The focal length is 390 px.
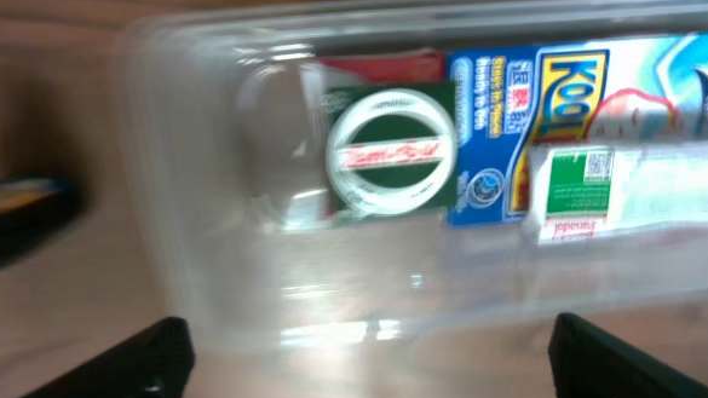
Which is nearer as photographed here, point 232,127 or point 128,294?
point 232,127

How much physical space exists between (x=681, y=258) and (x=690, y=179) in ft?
0.40

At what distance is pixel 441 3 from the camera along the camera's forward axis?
0.737ft

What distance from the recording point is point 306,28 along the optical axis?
0.22 m

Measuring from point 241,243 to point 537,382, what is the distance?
0.26 metres

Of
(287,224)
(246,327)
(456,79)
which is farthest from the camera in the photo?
(246,327)

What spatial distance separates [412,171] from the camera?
0.601 ft

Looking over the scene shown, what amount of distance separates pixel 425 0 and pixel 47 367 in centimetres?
35.0

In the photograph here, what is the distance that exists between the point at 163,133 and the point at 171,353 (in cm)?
18.1

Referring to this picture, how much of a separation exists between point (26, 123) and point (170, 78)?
0.09 metres

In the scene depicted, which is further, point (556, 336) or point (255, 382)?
point (255, 382)

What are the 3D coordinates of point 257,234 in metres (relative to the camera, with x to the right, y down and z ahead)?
(-0.063, 0.023, 0.259)

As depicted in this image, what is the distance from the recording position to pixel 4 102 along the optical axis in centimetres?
22.5

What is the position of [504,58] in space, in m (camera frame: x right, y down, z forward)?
(0.079, -0.073, 0.203)

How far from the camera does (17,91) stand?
224mm

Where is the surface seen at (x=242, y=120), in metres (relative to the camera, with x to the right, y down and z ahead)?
(-0.067, -0.047, 0.237)

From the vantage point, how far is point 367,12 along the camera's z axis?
22.3cm

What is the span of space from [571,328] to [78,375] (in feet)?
0.31

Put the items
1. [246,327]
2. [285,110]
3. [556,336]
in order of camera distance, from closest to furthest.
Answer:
[556,336] → [285,110] → [246,327]

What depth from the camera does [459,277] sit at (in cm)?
28.0

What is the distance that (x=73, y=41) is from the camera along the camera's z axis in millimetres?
219

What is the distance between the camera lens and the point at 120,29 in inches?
8.59

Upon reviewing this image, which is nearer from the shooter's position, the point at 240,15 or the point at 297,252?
the point at 240,15
